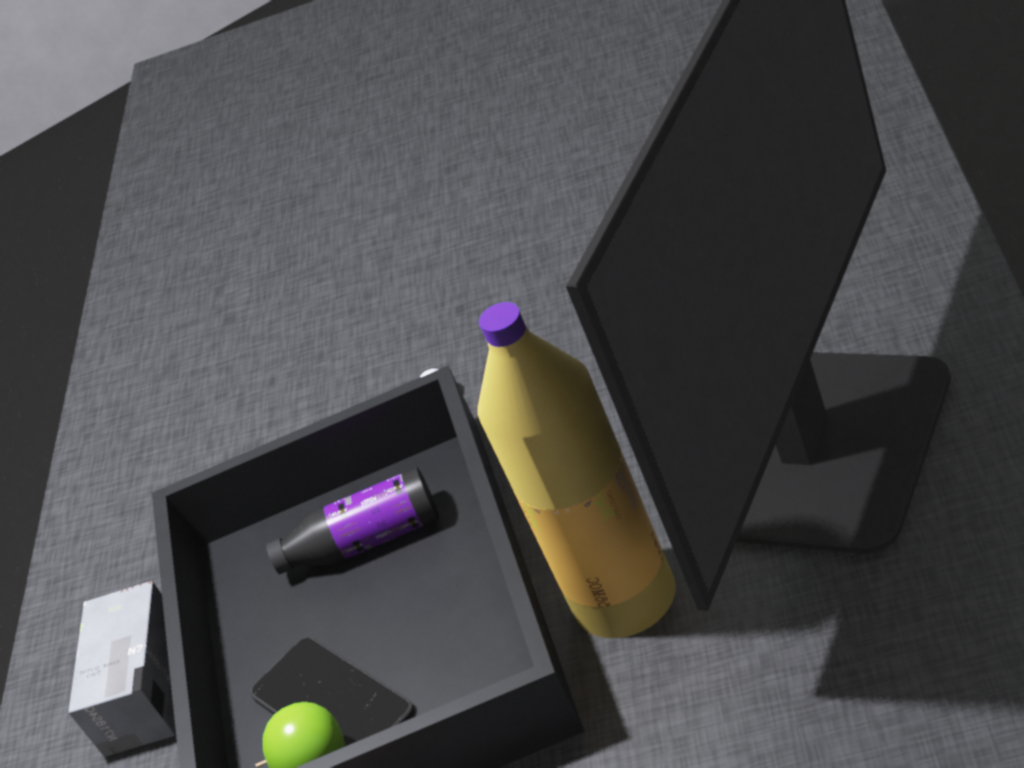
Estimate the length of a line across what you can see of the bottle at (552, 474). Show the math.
Actual size ≈ 8.6 cm
Opposite edges: (514, 491), (619, 446)
Apparent size = √((619 - 514)² + (491 - 446)²) = 114 px
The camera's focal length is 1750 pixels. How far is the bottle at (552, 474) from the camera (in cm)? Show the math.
Depth = focal length · actual size / apparent size = 1750 · 8.6 / 114 = 132.0 cm
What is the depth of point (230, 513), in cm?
163.9
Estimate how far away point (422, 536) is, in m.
1.563
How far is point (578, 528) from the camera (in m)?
1.320
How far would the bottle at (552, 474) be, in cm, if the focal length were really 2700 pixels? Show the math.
Depth = focal length · actual size / apparent size = 2700 · 8.6 / 114 = 203.7 cm
